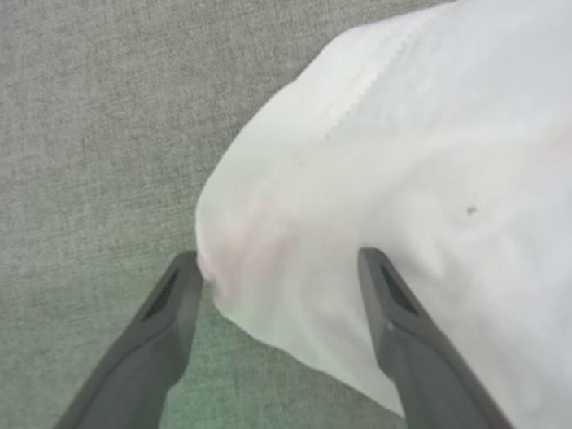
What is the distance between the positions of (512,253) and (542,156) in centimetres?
2.7

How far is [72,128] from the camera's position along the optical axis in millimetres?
135

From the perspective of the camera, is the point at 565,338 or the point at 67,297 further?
the point at 67,297

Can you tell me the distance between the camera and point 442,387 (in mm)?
67

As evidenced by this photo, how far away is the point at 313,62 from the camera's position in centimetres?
11.9

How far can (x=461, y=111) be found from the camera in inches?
4.28

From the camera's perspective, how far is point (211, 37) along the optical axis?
0.13 metres

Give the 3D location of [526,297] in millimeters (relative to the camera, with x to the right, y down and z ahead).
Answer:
(62, 22, 104)

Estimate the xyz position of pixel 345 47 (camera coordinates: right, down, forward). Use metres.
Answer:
(0.017, -0.049, 0.115)

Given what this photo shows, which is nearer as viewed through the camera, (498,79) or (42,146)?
(498,79)

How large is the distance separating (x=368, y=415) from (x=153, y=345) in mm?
77

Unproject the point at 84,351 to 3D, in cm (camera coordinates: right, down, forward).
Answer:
(-6.4, 4.3, 12.8)

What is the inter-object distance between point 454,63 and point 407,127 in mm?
21

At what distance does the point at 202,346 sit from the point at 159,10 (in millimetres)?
113

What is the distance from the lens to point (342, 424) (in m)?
0.12

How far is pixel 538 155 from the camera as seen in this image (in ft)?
0.35

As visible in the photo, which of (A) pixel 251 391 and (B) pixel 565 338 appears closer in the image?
(B) pixel 565 338

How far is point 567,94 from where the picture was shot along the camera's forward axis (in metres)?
0.10

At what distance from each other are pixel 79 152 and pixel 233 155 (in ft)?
0.18

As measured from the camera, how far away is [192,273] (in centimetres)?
9.5
